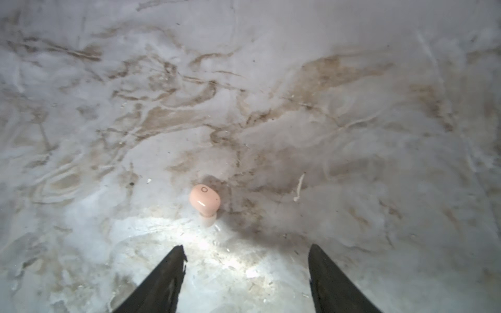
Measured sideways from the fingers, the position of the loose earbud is 2.8 cm left.
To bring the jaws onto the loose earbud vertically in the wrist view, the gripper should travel 0.6 cm up.
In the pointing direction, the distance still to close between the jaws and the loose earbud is 3.5 cm.
